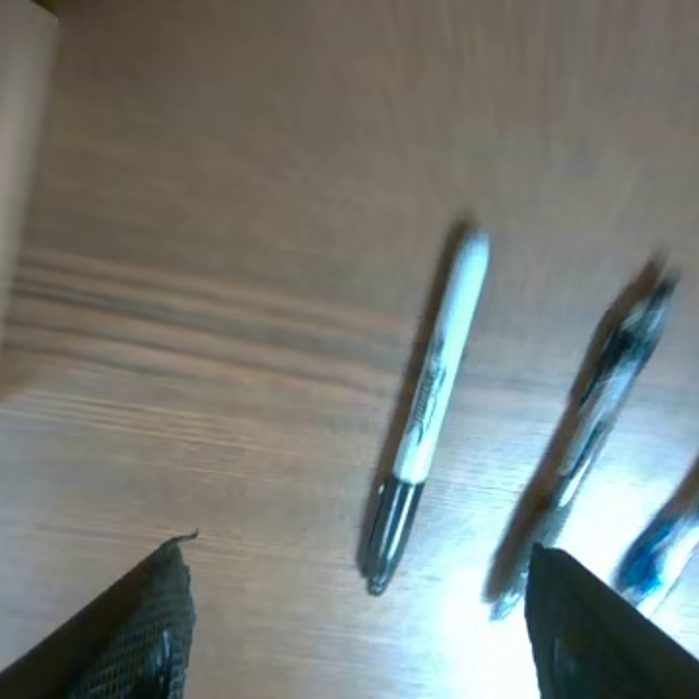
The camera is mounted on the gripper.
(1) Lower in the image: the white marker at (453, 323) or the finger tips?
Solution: The finger tips
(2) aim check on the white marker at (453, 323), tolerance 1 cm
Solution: Nope
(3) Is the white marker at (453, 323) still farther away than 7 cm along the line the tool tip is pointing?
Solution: Yep
